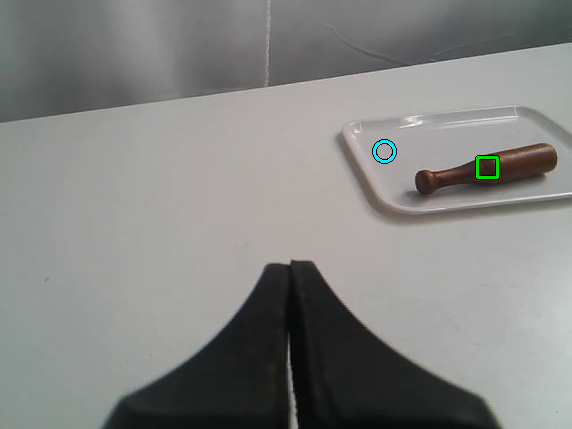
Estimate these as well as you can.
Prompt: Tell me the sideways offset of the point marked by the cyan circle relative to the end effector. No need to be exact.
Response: About 11 cm to the right.

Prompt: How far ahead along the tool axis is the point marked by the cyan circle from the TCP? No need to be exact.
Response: 36 cm more.

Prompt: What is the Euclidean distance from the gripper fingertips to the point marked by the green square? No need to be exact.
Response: Looks like 34 cm.

